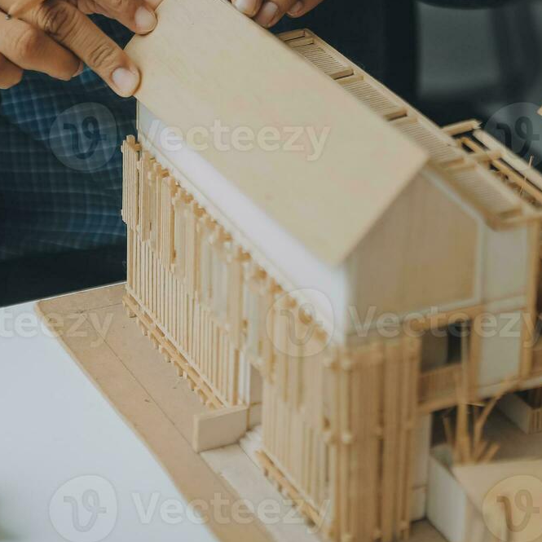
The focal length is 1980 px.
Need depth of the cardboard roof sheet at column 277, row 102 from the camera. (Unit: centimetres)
about 102.1 centimetres
